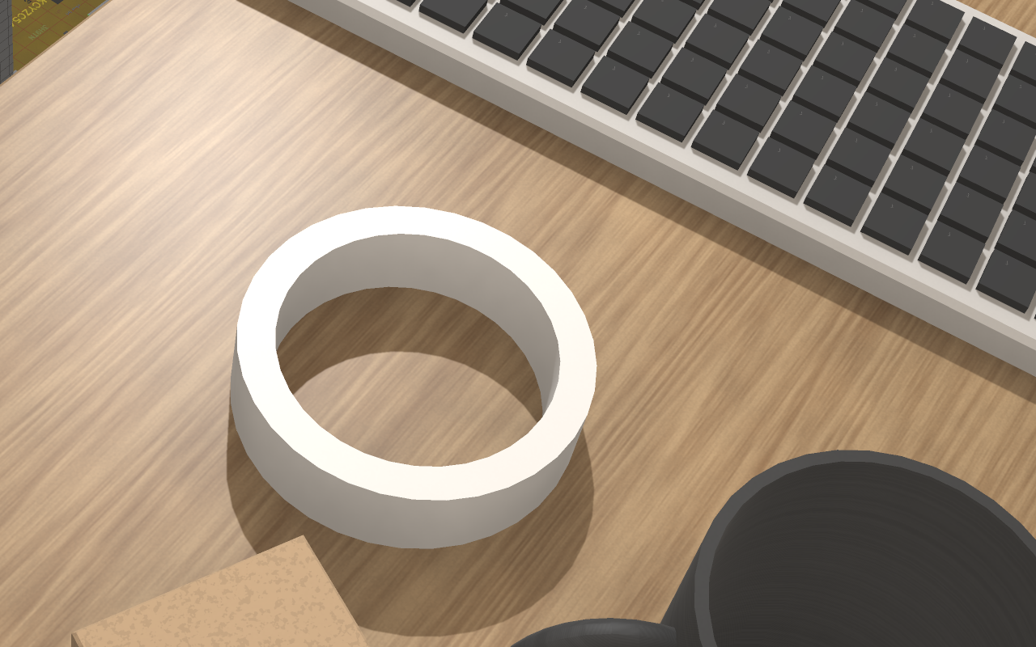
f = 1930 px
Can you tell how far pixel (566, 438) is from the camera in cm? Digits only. 50.1
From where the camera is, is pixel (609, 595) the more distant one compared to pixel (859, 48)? No
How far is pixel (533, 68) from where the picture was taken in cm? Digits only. 59.4
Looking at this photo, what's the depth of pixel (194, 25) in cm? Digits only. 59.8
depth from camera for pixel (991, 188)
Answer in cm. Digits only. 59.6
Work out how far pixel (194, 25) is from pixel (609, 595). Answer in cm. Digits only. 22.6
